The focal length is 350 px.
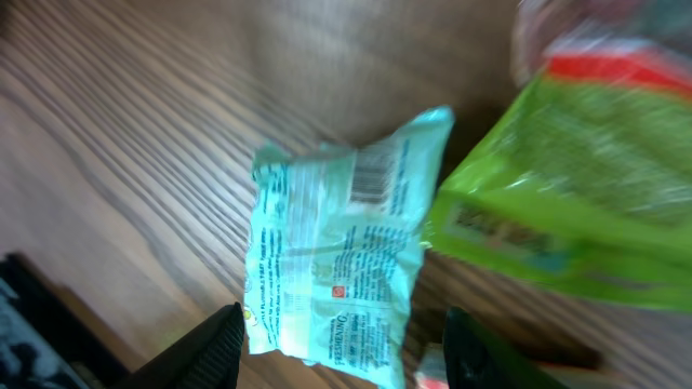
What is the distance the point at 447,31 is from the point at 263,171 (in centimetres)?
9.4

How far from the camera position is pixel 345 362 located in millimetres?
146

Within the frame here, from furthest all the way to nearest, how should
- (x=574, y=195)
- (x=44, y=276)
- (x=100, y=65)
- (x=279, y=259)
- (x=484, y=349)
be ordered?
(x=44, y=276)
(x=100, y=65)
(x=279, y=259)
(x=574, y=195)
(x=484, y=349)

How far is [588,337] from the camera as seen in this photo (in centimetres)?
13.9

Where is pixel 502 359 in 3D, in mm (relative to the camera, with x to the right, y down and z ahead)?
(29, 31, 64)

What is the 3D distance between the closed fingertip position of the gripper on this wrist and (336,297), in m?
0.051

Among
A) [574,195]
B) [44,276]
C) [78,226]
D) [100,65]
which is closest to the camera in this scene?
[574,195]

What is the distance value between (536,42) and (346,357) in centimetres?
14.5

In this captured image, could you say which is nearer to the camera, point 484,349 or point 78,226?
point 484,349

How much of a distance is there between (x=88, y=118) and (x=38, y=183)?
83 mm

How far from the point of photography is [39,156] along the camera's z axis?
0.263 m

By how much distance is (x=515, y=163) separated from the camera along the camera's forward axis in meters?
0.121

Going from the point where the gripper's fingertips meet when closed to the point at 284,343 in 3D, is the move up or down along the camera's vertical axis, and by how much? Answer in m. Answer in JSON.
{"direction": "down", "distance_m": 0.030}

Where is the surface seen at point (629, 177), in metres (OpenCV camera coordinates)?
(0.083, -0.004, 0.100)

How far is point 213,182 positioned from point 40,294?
0.207m

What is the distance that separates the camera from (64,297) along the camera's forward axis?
277 mm

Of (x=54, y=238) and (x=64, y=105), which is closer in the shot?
(x=64, y=105)

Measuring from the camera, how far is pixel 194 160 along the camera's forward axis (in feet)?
0.671

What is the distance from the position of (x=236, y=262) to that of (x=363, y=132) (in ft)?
0.349

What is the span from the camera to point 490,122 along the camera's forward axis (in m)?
0.142

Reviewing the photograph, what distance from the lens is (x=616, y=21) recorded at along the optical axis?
122mm

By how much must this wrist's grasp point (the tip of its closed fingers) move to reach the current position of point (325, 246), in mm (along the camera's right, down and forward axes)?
(-6, -14, 42)

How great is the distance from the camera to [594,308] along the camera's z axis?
0.136 metres

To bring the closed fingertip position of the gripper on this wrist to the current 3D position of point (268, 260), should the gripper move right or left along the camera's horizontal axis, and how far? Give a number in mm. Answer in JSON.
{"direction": "left", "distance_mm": 30}

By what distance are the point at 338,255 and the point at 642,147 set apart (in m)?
0.102

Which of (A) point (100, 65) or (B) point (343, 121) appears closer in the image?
(B) point (343, 121)

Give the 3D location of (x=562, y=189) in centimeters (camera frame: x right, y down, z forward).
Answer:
(7.2, -0.1, 11.3)
